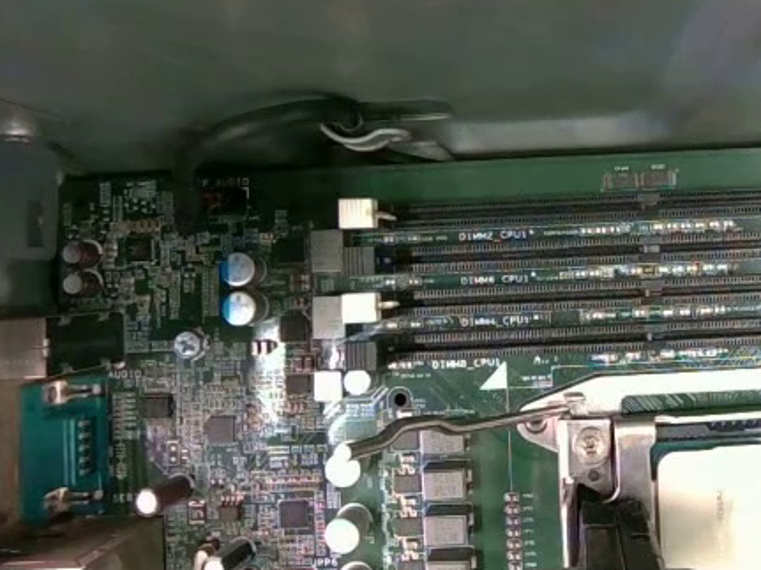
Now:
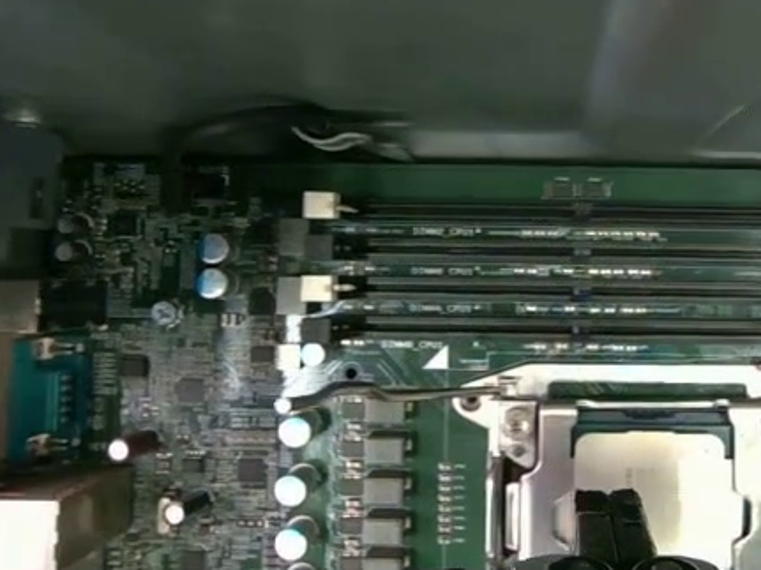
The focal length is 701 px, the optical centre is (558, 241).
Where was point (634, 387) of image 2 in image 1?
[717, 396]
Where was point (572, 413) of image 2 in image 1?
[651, 430]
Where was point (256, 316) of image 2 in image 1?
[290, 342]
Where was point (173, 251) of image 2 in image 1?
[193, 275]
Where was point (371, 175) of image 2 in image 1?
[407, 177]
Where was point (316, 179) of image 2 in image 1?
[346, 185]
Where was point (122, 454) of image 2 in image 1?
[151, 505]
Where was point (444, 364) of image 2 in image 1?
[503, 383]
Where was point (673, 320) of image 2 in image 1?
[756, 318]
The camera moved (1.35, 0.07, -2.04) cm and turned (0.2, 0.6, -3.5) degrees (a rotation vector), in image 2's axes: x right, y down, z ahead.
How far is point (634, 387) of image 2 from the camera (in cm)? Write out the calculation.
In image 1: (717, 396)
Lens distortion: small
Corrected for the turn = (717, 396) rotated by (-0.2, -0.6, 3.5) degrees = (700, 407)
Parallax in x = 700 − 634 = 66 px
Pixels from centre = 700 − 558 = 142 px
Depth = (focal length × move right − pixels from centre × move ahead) / parallax = (701 × 1.35 − 142 × (-2.04)) / 66 = (946.35 − (-289.68)) / 66 = 1236.03 / 66 = 18.7 cm
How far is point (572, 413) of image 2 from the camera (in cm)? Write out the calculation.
In image 1: (651, 430)
Lens distortion: small
Corrected for the turn = (651, 430) rotated by (-0.2, -0.6, 3.5) degrees = (632, 437)
Parallax in x = 632 − 572 = 60 px
Pixels from centre = 632 − 558 = 74 px
Depth = (focal length × move right − pixels from centre × move ahead) / parallax = (701 × 1.35 − 74 × (-2.04)) / 60 = (946.35 − (-150.96)) / 60 = 1097.31 / 60 = 18.3 cm
